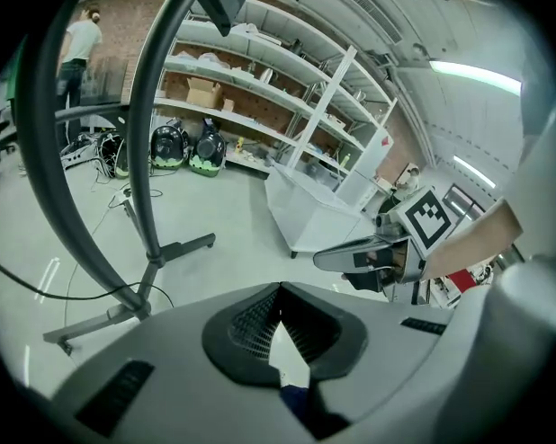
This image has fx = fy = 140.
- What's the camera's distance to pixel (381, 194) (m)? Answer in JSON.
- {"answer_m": 3.132}
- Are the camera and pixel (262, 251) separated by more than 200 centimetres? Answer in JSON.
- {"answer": false}
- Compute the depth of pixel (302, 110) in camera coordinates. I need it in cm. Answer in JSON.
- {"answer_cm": 134.6}
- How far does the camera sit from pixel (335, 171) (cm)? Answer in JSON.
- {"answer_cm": 210.3}
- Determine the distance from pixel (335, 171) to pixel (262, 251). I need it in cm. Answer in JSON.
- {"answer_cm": 193.3}
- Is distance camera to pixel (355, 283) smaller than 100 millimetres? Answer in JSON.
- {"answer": false}
